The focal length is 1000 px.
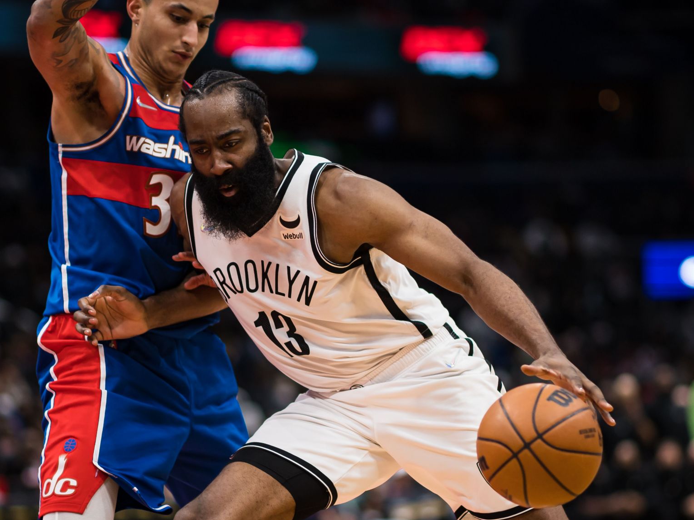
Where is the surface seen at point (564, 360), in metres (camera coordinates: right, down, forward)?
(0.75, 0.35, 3.51)

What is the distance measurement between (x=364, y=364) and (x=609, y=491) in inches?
312

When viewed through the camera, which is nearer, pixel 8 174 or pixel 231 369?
pixel 231 369

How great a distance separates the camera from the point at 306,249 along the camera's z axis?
398 cm

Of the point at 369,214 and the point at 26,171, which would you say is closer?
the point at 369,214

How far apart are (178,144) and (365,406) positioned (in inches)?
54.5

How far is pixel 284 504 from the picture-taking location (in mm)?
3980

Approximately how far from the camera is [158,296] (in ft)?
13.8

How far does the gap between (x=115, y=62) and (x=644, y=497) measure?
8.89 metres

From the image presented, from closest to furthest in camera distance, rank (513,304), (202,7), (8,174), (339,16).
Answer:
(513,304) < (202,7) < (8,174) < (339,16)

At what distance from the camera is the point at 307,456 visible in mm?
4081

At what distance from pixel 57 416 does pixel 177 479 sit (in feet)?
2.52

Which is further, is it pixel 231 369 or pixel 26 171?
pixel 26 171

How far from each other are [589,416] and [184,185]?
1.89 metres

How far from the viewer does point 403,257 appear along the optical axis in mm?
3853

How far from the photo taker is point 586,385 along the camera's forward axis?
3455 millimetres

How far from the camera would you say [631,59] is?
2470 cm

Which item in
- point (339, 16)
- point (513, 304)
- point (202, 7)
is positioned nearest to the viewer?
point (513, 304)

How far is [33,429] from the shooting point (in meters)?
11.1

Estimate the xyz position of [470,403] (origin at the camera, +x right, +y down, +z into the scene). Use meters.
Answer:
(0.50, 0.58, 4.09)

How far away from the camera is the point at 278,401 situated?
506 inches

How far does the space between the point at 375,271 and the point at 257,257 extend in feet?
1.59

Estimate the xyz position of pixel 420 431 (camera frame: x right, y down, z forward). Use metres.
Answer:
(0.30, 0.70, 4.08)
